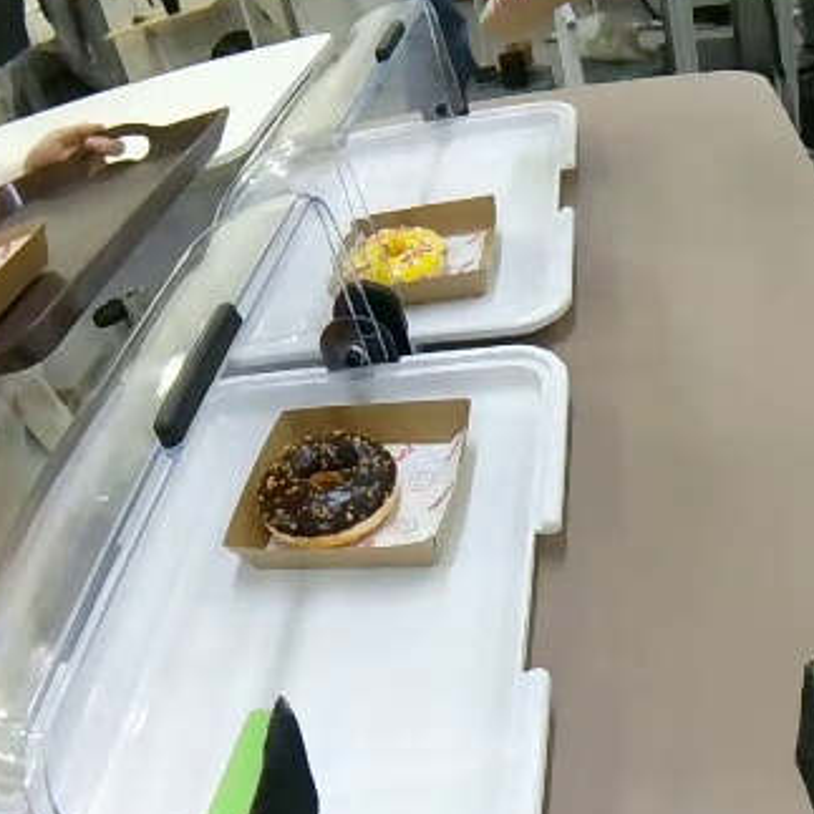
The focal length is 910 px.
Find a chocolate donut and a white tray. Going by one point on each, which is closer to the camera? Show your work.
Chocolate donut: pixel (328, 490), depth ≈ 57.3 cm
White tray: pixel (407, 679), depth ≈ 48.7 cm
Compare the depths: 48.7 < 57.3
Closer to the camera: white tray
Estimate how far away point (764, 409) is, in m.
0.60
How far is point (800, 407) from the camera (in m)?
0.59
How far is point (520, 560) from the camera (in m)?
0.53
